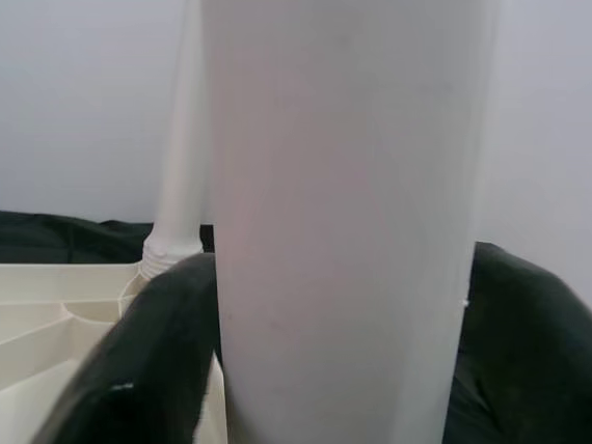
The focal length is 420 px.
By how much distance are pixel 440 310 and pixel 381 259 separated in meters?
0.01

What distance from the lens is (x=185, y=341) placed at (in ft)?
0.21

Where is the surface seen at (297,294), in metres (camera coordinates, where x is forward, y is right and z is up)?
(0.060, 0.000, -0.010)

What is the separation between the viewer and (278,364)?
0.209 ft

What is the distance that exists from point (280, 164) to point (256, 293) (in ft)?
0.07

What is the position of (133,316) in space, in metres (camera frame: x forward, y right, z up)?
(0.068, -0.026, -0.015)

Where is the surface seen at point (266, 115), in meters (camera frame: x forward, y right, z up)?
(0.057, -0.004, 0.014)

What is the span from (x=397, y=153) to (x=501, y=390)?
4.3 centimetres

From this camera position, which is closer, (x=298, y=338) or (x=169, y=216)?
(x=298, y=338)

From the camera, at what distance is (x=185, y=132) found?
14.92 inches

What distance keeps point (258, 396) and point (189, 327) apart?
16 millimetres

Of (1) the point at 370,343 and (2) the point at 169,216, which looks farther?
(2) the point at 169,216

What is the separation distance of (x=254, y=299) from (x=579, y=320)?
49 millimetres

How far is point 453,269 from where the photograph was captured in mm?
60

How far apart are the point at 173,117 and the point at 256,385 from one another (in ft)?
1.13

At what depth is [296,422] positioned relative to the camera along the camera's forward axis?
2.57 inches

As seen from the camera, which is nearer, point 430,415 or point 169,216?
point 430,415

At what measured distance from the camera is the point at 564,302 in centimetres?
6.4

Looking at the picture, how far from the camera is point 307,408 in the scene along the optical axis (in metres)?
0.06

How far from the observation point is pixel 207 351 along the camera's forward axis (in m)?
0.07

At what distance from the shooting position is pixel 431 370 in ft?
0.21
